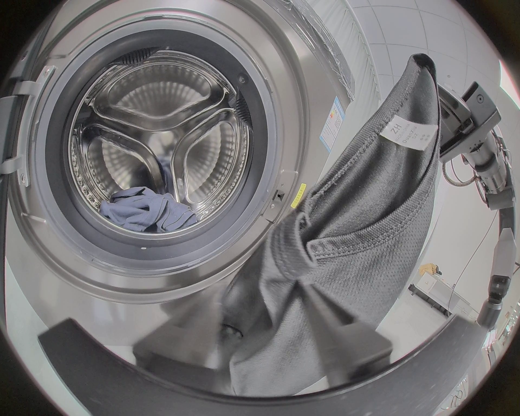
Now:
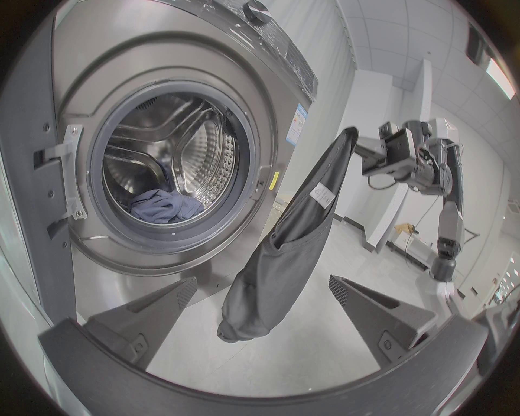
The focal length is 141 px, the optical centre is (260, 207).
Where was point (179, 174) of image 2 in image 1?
[181, 177]
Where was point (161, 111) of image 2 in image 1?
[171, 100]
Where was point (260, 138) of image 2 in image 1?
[285, 126]
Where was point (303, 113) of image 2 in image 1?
[340, 111]
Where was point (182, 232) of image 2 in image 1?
[154, 249]
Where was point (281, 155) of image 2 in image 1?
[311, 160]
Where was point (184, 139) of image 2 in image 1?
[193, 135]
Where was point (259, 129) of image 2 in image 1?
[285, 113]
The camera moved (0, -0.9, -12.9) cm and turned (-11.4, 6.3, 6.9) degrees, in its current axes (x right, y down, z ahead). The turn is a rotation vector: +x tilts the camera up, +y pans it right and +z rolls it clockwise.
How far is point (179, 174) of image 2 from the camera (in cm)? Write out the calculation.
Same point in image 1: (181, 177)
Lens distortion: too large to triangulate
Depth ≈ 46.7 cm
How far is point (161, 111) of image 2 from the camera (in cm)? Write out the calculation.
Same point in image 1: (171, 100)
Lens distortion: too large to triangulate
Depth ≈ 32.5 cm
